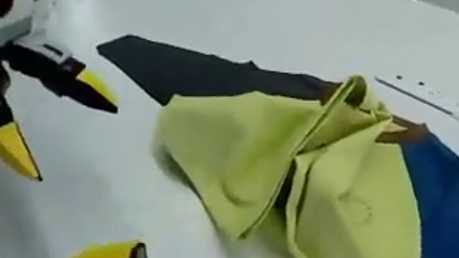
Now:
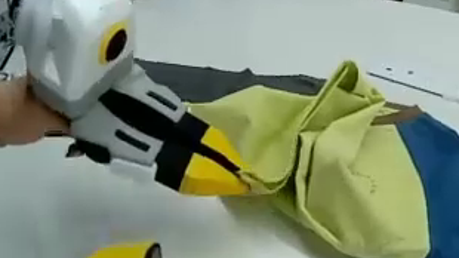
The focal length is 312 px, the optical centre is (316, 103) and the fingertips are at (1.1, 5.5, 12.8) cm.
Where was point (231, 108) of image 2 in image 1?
[227, 113]
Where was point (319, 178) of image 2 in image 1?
[311, 207]
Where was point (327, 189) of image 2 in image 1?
[319, 219]
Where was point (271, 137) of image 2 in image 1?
[266, 150]
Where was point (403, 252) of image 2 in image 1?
out of view
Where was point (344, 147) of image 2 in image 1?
[341, 171]
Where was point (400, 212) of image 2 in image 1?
[392, 249]
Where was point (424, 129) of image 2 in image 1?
[429, 153]
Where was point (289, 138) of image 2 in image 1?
[285, 155]
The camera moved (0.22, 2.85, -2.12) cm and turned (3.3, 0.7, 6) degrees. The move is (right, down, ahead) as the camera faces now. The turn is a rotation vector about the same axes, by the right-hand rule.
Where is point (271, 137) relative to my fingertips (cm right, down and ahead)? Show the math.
Same point in image 1: (266, 150)
Lens distortion: small
With the camera's turn undone = (266, 150) rotated by (-3.3, -0.7, -6) degrees = (268, 174)
Shift in y = 174 - 137 = 37 px
Pixels from centre = 174 - 103 = 71 px
Depth = (focal length * move down - pixels from centre * move ahead) / shift = (312 * 2.85 - 71 * (-2.12)) / 37 = (889.2 - (-150.52)) / 37 = 1039.72 / 37 = 28.1 cm
Right of the camera = (x - centre x) * depth / focal length = (271 - 316) * 28.1 / 312 = -4.1 cm
Down from the camera = (y - centre y) * depth / focal length = (137 - 103) * 28.1 / 312 = 3.1 cm
From the fingertips = (right, down, depth) - fingertips = (-4.1, 3.1, 28.1) - (1.1, 5.5, 12.8) = (-5.2, -2.4, 15.3) cm
Between the fingers? no
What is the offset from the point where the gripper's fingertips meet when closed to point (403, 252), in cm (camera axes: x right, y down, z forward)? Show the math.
Same point in image 1: out of view, so can't triangulate
Estimated depth: about 18.1 cm
Right of the camera: about 5.6 cm
Down from the camera: about 9.7 cm
From the fingertips = (right, down, depth) - fingertips = (5.6, 9.7, 18.1) - (1.1, 5.5, 12.8) = (4.5, 4.2, 5.3) cm
Between the fingers? no
